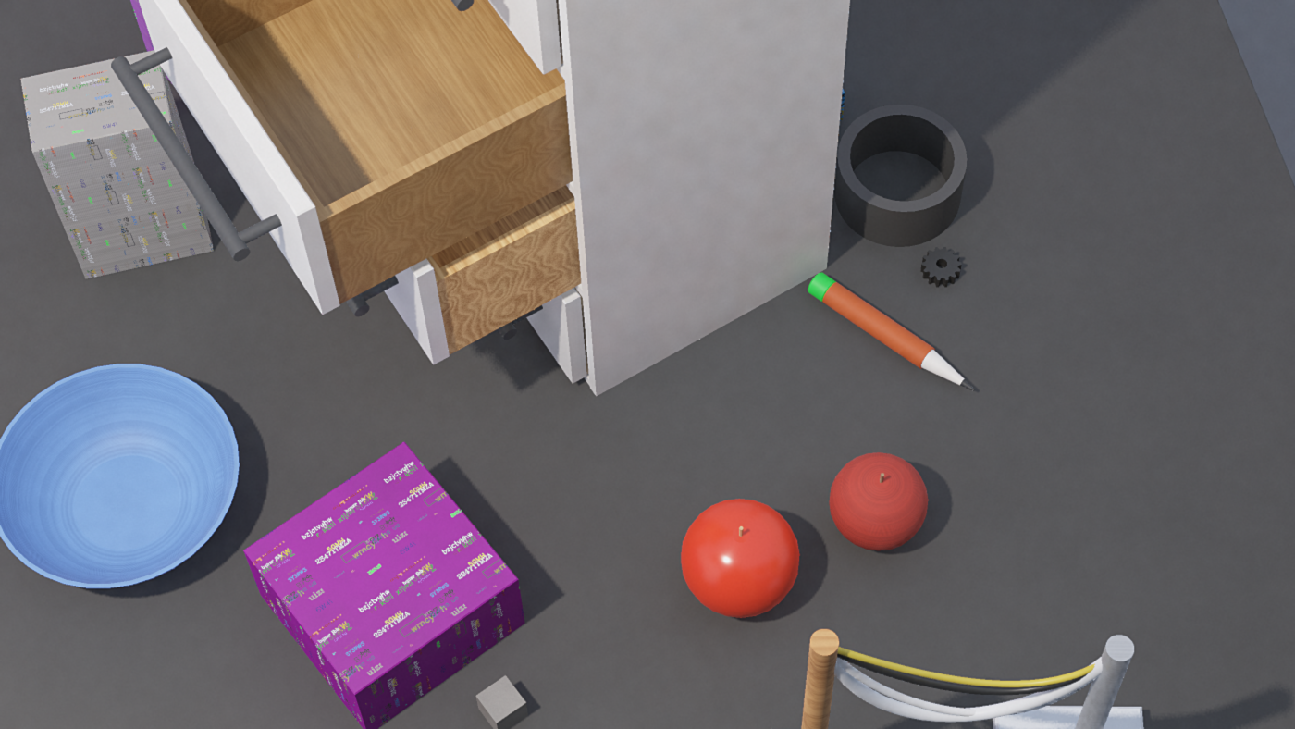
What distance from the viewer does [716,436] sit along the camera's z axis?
1742 millimetres

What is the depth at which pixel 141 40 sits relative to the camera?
1.921 m

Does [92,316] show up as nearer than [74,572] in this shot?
No

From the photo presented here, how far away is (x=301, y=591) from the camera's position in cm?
160.9

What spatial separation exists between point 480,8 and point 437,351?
225mm

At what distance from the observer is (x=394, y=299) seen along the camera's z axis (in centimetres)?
162.9

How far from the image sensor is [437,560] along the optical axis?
1618 mm

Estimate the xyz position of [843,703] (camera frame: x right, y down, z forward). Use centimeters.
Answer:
(13.0, 22.6, 164.3)

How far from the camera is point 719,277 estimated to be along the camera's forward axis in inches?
67.80

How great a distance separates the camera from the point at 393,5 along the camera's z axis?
160.8cm

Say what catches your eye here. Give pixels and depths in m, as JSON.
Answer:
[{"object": "bowl", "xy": [115, 475], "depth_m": 1.731}, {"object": "gear", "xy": [943, 261], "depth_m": 1.801}]

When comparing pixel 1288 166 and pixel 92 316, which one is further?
pixel 1288 166

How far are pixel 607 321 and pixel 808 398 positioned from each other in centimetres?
17.0

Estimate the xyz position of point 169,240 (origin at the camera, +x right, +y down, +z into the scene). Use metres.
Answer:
(-0.349, -0.090, 1.799)

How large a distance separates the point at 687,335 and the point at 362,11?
340 millimetres

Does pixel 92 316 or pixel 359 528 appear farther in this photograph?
pixel 92 316

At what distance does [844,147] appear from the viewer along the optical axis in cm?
180.2

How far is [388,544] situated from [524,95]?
309mm
